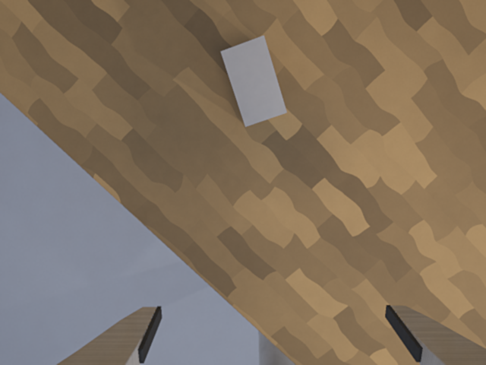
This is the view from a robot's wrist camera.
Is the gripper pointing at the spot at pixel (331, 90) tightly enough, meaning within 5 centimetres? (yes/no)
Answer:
No.
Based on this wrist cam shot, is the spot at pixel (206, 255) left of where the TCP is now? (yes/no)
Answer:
Yes.
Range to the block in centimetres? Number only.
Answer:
21.5
